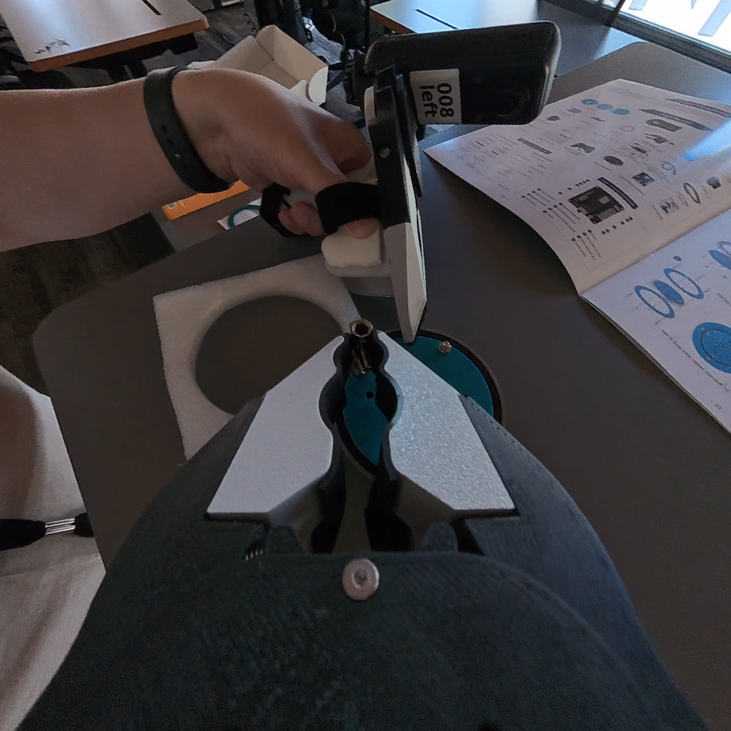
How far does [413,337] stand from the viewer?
0.177 meters

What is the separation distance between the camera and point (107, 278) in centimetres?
161.0

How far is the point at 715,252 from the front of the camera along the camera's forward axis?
24.4 centimetres

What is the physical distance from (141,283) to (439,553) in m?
0.272

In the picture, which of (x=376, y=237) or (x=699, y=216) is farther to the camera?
(x=699, y=216)

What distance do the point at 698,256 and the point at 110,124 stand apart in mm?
429

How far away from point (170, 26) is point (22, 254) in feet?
4.550

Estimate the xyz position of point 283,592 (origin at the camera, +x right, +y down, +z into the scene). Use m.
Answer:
(-0.013, 0.036, 0.049)

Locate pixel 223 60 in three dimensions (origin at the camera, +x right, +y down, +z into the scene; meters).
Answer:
(-0.448, -0.960, 0.965)

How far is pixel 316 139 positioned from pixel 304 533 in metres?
0.210

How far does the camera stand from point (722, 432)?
0.185m

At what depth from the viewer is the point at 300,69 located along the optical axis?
944 millimetres

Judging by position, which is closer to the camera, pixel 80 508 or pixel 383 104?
pixel 383 104

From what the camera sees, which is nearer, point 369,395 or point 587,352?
point 369,395

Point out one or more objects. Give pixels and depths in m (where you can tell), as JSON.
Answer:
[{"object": "open white box", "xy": [276, 55], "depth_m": 1.003}, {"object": "disc", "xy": [447, 379]}, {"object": "open printed booklet", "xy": [617, 190], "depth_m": 0.256}, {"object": "small metal socket wrench", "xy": [361, 346], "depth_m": 0.139}]

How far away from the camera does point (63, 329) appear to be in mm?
214

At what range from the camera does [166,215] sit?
900mm

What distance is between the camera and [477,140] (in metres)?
0.309
